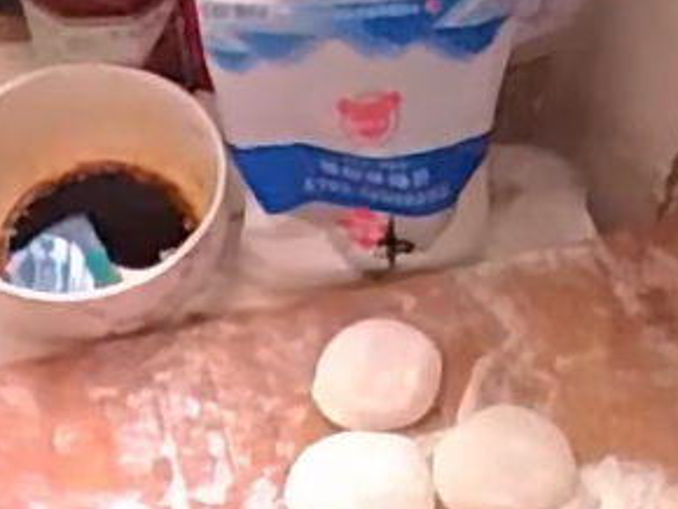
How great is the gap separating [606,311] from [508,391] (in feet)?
0.170

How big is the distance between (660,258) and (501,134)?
0.271 feet

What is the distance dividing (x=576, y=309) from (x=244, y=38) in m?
0.168

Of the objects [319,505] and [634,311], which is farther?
[634,311]

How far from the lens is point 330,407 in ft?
1.685

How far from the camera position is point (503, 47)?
49.9 cm

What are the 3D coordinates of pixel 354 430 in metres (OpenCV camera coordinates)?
(0.006, 0.066, 0.510)

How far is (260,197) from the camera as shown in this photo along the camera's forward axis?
53.9 centimetres

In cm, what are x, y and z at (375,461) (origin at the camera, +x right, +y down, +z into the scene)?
(1.3, 7.6, 50.2)

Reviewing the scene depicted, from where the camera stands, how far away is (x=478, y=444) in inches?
19.91

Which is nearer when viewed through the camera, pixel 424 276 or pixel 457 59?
pixel 457 59

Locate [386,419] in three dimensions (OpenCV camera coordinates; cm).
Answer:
(1.8, 6.2, 51.0)

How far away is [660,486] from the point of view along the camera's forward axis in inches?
19.81

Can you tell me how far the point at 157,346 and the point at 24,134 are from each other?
0.108 meters

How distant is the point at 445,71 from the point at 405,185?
4.8cm

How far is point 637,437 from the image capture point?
515mm

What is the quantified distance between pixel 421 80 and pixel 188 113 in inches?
4.86

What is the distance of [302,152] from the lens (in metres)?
0.521

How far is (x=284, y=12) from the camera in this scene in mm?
481

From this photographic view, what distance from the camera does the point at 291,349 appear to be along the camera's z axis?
53.2cm
